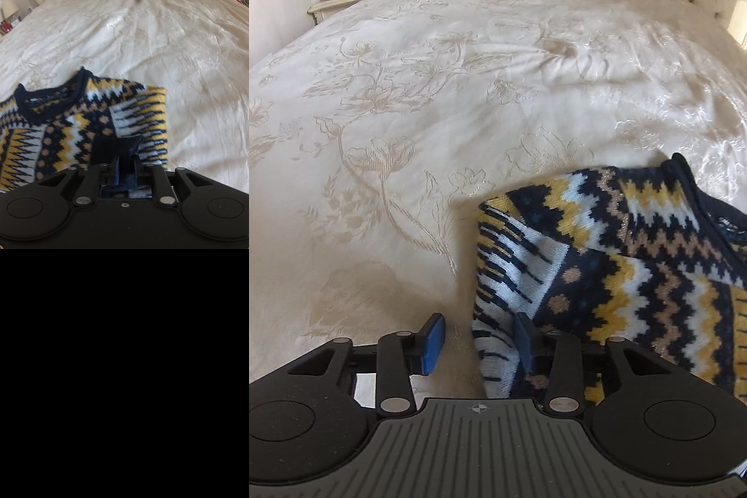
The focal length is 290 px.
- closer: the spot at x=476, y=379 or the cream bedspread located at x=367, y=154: the spot at x=476, y=379
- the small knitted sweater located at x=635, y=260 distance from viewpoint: 16 cm
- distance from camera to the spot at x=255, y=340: 12 cm
